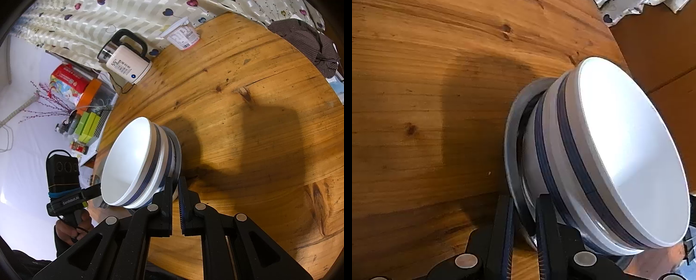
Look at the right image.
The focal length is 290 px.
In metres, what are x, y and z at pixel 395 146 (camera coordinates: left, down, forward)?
(0.065, 0.004, 0.136)

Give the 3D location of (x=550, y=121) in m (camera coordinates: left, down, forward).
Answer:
(-0.012, -0.008, 0.129)

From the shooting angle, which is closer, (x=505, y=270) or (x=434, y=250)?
(x=505, y=270)

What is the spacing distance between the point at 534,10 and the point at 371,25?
189mm

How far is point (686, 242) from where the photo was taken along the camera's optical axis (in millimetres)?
348

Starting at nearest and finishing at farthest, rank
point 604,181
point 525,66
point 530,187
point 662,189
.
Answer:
1. point 604,181
2. point 530,187
3. point 662,189
4. point 525,66

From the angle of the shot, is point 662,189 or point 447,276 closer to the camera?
point 447,276

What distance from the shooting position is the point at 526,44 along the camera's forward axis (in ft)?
0.83

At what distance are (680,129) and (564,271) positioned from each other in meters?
1.01

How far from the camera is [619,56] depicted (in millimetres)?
421

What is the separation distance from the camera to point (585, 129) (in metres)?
0.12

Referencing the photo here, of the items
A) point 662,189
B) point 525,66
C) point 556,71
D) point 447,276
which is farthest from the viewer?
point 556,71

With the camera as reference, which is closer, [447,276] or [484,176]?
[447,276]

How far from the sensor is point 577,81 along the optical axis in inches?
4.99

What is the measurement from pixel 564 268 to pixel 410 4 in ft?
0.62

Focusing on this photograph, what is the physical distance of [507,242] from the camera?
93 mm

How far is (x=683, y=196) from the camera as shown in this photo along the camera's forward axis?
161 mm

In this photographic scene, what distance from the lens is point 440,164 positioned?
0.15m

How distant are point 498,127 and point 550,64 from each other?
4.21 inches

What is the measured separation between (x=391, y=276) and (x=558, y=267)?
0.263ft

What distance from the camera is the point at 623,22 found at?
1.02m

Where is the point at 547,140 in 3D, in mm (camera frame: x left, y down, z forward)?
(-10, 0, 128)

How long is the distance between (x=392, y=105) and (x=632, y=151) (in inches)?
5.77
